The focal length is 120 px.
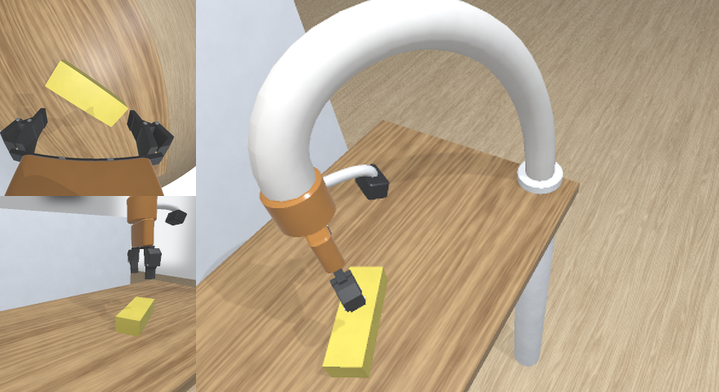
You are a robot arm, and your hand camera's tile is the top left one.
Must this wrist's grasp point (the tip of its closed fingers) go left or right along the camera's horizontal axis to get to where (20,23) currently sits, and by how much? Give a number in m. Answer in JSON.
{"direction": "left", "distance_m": 0.153}

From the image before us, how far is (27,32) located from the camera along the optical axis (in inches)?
7.48

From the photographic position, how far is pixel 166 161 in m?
0.43

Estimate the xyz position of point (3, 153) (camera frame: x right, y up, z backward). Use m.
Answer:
(-0.445, -0.270, -0.380)

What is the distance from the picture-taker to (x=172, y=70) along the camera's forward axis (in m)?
1.20

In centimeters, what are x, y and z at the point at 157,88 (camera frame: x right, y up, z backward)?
(15.4, 2.5, -27.7)

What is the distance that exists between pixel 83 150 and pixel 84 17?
0.35 m

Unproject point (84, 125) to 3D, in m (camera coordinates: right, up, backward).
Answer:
(-0.034, -0.072, -0.293)

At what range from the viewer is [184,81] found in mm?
1274

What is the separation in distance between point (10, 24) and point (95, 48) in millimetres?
209

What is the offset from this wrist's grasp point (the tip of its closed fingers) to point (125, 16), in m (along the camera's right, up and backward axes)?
(0.076, 0.197, -0.062)

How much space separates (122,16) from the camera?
0.20m

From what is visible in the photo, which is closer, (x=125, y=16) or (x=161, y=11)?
(x=125, y=16)

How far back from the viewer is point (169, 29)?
3.291 ft

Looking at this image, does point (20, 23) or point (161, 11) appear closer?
point (20, 23)

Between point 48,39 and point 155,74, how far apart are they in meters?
0.26

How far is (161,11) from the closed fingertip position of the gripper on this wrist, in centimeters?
145.5

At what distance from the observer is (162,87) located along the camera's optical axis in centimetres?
27.7

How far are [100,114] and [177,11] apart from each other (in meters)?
1.61

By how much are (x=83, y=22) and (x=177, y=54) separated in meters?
1.42

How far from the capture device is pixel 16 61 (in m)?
0.21

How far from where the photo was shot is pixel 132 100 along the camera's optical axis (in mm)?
280

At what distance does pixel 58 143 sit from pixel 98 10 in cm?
35.7
